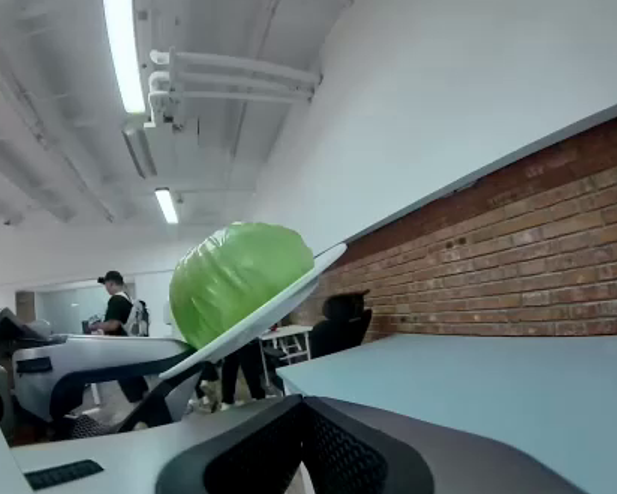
Ranking pixel [435, 255] and pixel [345, 455] by distance from the camera, which comes out farther? Tell me briefly.

Pixel [435, 255], by depth.

Depth to pixel [499, 174], please. Tell me briefly.

Depth: 74.5 cm.

Could you check if pixel [378, 151] is closer to the camera than 60 cm? True or false?

false

Estimate how far pixel [378, 151] lies from pixel [366, 166] in the physical scene. Answer in a sentence.

They're about 12.0 cm apart.

which one closer to camera, pixel [270, 120] or pixel [366, 166]? Answer in a sentence.

That would be pixel [366, 166].

